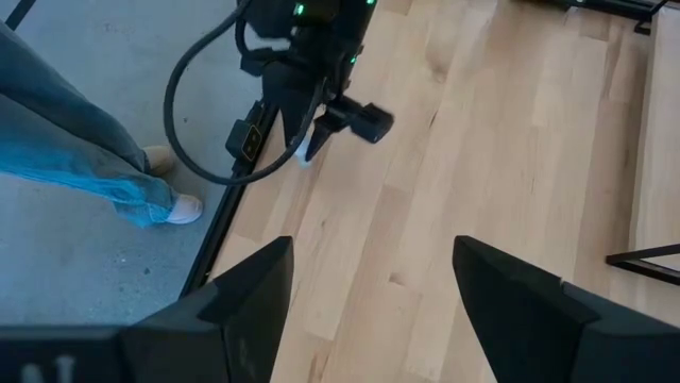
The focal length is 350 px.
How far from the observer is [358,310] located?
1.507 feet

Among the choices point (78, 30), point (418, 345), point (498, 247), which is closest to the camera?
point (418, 345)

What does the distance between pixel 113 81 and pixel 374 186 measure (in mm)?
1528

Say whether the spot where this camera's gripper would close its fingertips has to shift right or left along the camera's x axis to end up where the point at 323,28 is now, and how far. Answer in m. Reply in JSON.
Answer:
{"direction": "left", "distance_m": 0.025}

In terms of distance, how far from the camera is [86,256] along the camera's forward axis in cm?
134.5

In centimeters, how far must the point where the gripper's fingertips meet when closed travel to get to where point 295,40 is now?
26.8

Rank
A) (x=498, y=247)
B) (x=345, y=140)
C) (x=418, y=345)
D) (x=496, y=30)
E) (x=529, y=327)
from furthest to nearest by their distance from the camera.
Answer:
(x=496, y=30)
(x=345, y=140)
(x=498, y=247)
(x=418, y=345)
(x=529, y=327)

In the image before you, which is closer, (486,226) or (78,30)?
(486,226)

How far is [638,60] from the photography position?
0.551 metres

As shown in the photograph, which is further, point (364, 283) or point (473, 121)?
point (473, 121)

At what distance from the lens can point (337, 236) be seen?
0.487 m

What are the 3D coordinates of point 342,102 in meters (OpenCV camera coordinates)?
(0.003, -0.094, 0.375)

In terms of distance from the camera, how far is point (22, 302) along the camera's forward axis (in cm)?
130.7

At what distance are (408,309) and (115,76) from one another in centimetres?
165.6

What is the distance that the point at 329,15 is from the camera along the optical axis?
0.298 metres

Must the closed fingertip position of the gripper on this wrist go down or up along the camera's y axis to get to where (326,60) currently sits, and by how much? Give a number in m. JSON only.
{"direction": "up", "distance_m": 0.142}

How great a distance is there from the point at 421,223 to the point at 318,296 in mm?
176

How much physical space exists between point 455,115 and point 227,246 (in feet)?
1.299

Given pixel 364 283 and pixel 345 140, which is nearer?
pixel 364 283

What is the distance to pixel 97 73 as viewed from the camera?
1520 mm

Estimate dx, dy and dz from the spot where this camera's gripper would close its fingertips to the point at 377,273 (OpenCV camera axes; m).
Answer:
(0.042, 0.098, 0.362)

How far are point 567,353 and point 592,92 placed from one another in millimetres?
630

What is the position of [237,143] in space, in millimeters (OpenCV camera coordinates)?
(-140, -62, 469)

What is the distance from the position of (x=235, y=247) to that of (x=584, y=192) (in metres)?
0.513

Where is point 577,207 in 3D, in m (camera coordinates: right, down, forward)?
(0.343, 0.028, 0.489)

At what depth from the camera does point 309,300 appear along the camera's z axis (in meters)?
0.465

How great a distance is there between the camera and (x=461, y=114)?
1.757 feet
